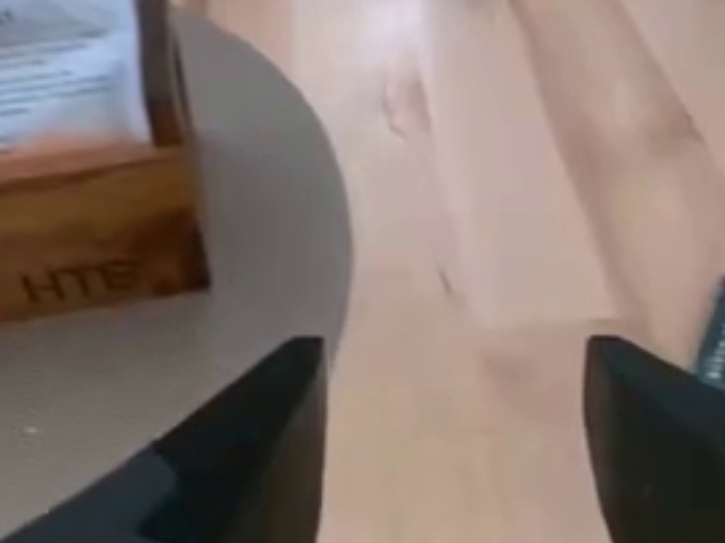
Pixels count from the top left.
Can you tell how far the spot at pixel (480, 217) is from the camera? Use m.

0.271 m

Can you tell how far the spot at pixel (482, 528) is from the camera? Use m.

0.197 m

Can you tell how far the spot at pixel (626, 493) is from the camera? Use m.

0.091 m

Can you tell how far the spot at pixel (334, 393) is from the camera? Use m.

0.225 m

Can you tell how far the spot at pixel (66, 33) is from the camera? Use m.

0.223 m

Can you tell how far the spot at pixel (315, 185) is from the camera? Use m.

0.284 m

